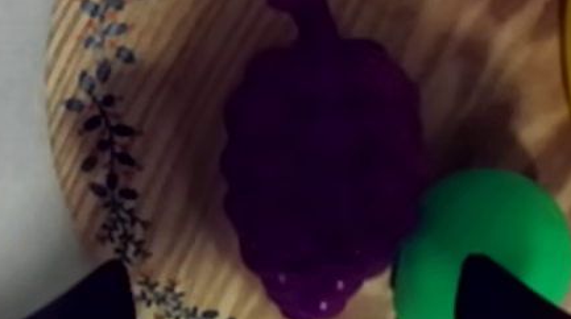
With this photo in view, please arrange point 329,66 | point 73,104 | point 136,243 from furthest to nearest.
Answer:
point 136,243 → point 73,104 → point 329,66

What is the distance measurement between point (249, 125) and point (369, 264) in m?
0.056

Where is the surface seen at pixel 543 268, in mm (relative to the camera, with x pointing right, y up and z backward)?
(83, -35, -147)

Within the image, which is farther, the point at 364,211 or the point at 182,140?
the point at 182,140

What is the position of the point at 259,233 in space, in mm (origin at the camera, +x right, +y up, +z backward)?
(-8, -23, -158)

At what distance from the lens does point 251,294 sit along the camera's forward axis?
0.204 m

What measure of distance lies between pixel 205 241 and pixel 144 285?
0.106 ft

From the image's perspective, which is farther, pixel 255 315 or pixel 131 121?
pixel 255 315

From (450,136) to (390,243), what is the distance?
0.060 meters

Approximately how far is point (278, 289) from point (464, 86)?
0.330 ft

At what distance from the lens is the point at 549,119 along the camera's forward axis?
0.188 metres

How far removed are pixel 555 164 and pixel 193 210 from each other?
150 millimetres

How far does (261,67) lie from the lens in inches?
5.74

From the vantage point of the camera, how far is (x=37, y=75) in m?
0.177

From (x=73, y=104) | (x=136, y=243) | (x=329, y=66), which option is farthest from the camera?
(x=136, y=243)

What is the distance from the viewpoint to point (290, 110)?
0.143m

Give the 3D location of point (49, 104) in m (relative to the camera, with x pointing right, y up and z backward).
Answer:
(-0.085, 0.020, -0.170)

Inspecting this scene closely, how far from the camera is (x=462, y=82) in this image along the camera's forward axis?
182mm

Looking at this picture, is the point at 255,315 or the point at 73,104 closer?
the point at 73,104

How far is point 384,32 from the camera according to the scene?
0.574 ft

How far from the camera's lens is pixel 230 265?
0.199 metres

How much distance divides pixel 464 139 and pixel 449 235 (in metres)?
0.047

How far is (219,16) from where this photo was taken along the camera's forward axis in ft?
0.552
